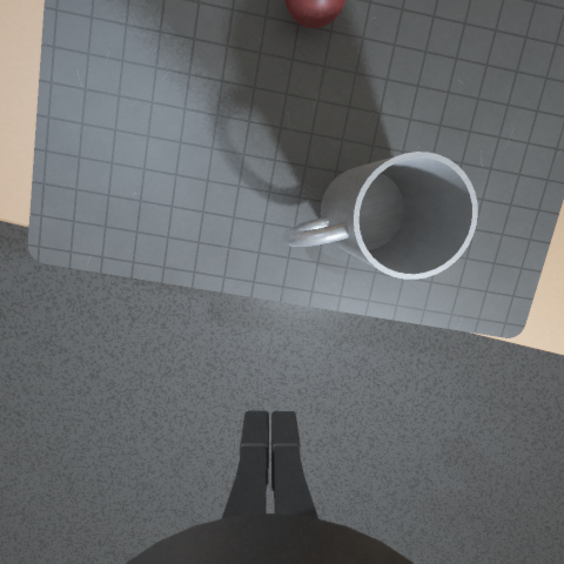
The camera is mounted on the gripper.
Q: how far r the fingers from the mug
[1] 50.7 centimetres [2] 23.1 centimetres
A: [2]
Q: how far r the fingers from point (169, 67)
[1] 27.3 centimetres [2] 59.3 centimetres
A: [1]
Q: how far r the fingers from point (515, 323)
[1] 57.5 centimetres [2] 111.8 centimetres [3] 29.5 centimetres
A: [3]
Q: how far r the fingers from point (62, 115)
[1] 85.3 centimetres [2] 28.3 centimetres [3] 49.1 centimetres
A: [2]
